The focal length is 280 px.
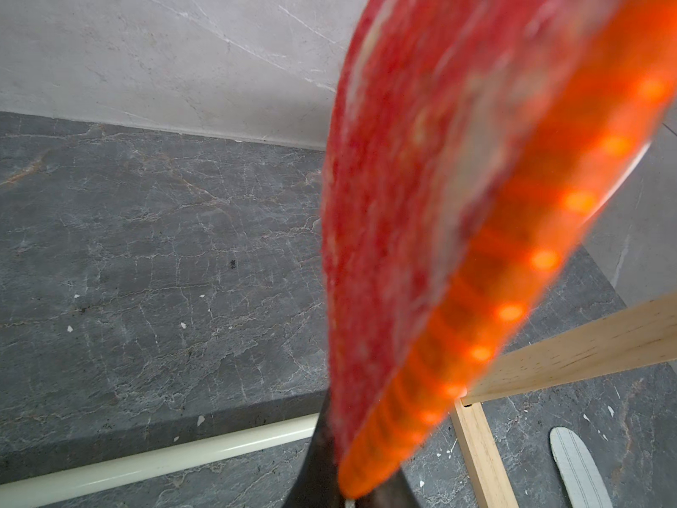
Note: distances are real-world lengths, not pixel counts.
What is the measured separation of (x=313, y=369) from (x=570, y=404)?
0.975 feet

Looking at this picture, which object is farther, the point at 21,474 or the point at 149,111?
the point at 149,111

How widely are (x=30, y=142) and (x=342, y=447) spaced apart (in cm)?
39.6

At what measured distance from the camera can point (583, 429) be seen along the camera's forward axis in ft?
0.990

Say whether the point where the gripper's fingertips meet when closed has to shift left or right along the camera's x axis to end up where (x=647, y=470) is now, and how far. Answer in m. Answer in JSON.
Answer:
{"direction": "right", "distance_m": 0.330}

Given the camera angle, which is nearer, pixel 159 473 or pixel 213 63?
pixel 159 473

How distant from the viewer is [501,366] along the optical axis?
0.212 m

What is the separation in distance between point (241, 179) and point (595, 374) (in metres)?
0.350

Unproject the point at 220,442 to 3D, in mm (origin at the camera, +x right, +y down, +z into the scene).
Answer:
(-78, 117, 198)

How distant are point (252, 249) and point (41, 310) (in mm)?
157

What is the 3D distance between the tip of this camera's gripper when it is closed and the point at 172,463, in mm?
155

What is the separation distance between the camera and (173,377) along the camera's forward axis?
22.3 cm

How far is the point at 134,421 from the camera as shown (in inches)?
8.05

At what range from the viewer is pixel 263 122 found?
1.262 feet

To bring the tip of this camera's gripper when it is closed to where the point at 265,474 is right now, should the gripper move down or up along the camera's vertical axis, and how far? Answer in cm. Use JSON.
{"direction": "down", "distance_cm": 9.9}

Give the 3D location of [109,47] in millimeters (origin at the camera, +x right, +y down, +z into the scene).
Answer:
(-228, -193, 287)

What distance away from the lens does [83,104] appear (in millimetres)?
319

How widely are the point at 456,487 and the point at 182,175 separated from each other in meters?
0.384

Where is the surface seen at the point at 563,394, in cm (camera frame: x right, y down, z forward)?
(25.8, 15.0, 31.8)

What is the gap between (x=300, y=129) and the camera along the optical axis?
0.405 meters

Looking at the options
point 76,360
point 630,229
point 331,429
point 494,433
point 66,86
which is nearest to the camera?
point 331,429

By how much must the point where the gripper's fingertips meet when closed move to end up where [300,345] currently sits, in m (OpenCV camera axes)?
(-0.039, 0.030, 0.164)

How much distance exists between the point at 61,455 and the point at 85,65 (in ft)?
1.070

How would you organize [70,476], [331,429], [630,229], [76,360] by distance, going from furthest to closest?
[630,229] → [76,360] → [70,476] → [331,429]

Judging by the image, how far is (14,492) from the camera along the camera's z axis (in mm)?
162

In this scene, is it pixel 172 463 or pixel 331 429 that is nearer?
pixel 331 429

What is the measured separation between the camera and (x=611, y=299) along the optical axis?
43.9cm
